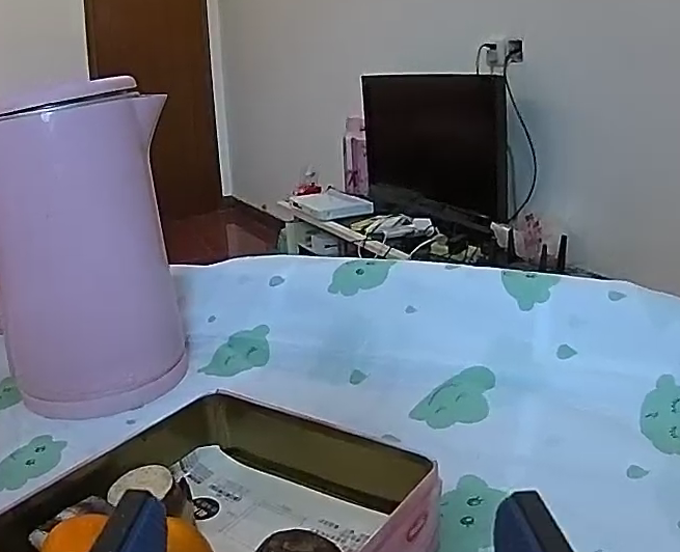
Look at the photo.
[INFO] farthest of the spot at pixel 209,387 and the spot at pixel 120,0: spot at pixel 120,0
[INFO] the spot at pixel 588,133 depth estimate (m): 1.63
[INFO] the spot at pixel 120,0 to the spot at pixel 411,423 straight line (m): 4.37
